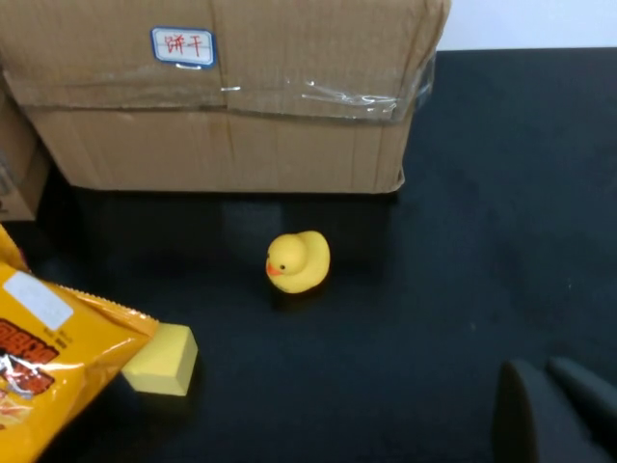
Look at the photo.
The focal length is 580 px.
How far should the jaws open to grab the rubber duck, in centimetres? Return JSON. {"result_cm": 5.0}
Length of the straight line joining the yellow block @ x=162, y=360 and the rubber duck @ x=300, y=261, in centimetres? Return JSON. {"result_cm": 11.6}
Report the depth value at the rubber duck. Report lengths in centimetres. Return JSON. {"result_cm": 41.7}
